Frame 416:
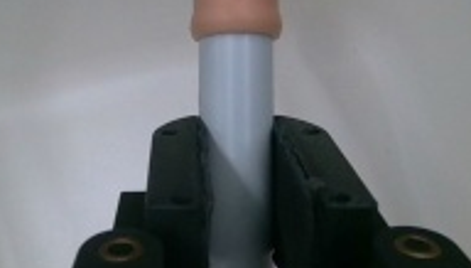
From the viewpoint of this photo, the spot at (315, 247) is 7.4 centimetres away.
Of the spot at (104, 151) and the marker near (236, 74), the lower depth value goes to the marker near (236, 74).
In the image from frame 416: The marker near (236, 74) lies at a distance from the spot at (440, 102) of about 16.8 centimetres.
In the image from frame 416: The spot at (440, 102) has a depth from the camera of 23.6 centimetres.
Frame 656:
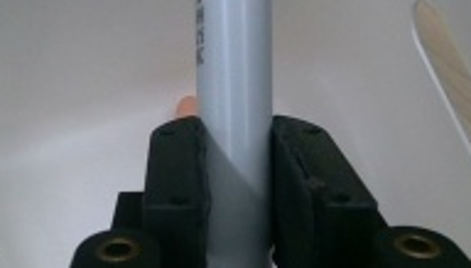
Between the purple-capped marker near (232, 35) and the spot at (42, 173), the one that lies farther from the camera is the spot at (42, 173).
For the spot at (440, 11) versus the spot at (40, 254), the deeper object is the spot at (40, 254).
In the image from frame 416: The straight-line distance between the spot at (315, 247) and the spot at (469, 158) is 16.9 centimetres.
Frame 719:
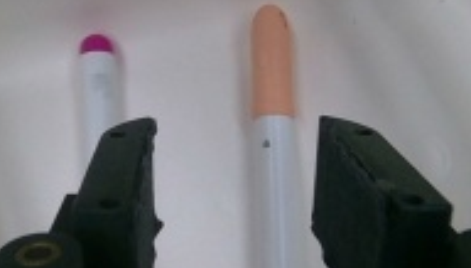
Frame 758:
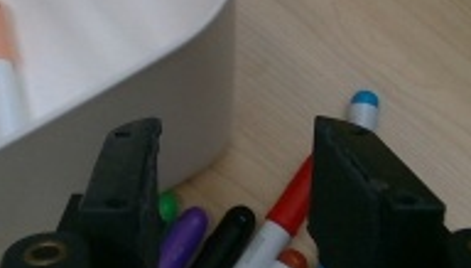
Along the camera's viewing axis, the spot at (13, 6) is 31.2 centimetres out.
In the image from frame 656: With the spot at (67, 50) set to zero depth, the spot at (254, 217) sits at -15.1 centimetres.
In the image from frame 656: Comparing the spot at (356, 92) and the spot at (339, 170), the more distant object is the spot at (356, 92).
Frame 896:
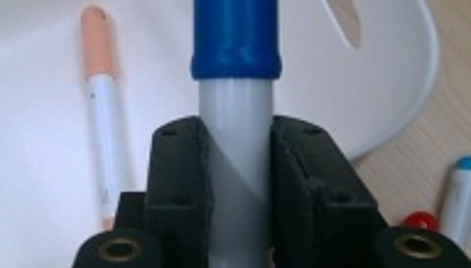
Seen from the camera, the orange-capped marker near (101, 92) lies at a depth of 29.3 centimetres.
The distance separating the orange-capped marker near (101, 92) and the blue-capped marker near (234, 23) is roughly 21.3 centimetres.
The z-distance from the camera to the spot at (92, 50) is 29.8 centimetres.
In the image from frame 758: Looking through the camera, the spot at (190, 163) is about 25.0 centimetres away.
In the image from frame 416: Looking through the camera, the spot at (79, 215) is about 25.7 centimetres away.
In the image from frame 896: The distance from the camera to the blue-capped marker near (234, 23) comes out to 9.3 centimetres.
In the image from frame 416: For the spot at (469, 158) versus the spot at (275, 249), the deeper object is the spot at (469, 158).
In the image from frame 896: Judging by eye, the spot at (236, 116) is 9.4 centimetres from the camera.
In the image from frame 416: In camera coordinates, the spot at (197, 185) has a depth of 7.6 centimetres.
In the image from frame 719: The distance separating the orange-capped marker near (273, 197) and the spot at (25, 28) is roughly 12.0 centimetres.
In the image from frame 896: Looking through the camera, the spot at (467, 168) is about 28.1 centimetres away.
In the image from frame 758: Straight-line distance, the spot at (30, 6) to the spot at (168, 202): 15.1 centimetres.
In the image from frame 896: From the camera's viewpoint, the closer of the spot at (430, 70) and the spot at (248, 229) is the spot at (248, 229).
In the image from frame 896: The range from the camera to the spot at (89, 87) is 29.6 centimetres.
